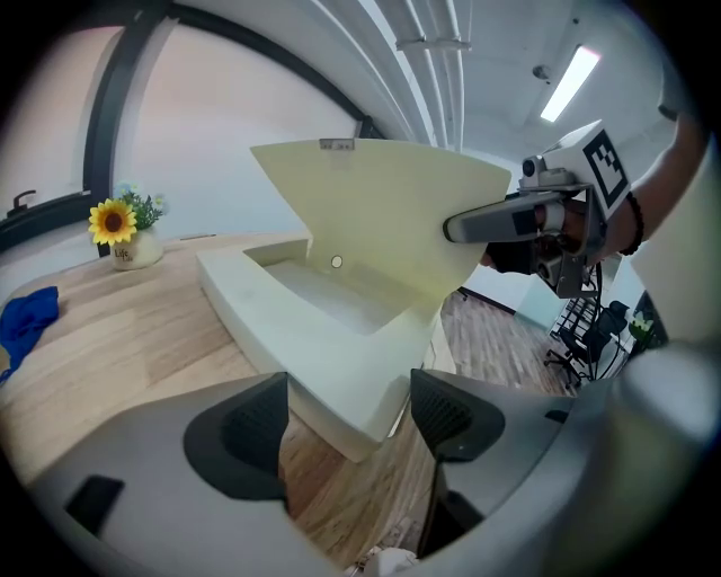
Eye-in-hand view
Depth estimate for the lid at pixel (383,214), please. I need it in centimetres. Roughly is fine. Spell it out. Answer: eighteen centimetres
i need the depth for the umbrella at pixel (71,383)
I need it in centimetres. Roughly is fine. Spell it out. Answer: not in this picture
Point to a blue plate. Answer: not in this picture
